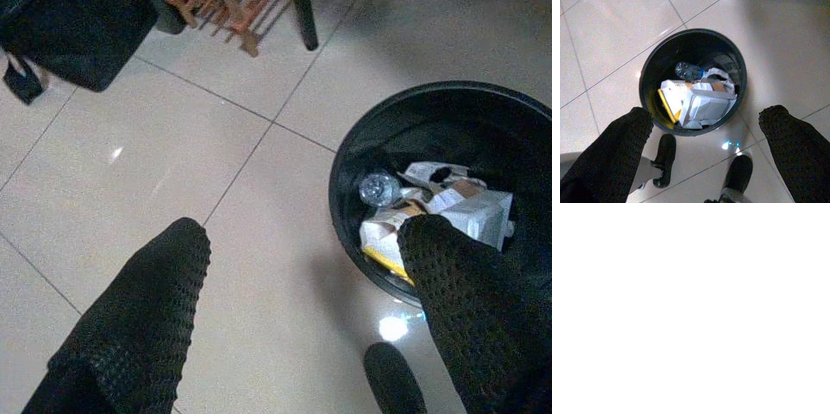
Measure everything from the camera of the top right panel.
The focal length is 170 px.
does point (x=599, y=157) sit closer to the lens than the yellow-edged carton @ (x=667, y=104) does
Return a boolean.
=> true
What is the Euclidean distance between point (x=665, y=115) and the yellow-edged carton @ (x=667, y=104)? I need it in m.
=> approx. 0.030 metres
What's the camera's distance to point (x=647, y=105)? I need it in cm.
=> approx. 41.1 centimetres
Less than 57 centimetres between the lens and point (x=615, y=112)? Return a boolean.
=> false
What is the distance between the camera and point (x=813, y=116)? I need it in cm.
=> approx. 51.9 centimetres
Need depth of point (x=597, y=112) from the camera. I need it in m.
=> approx. 0.763 metres
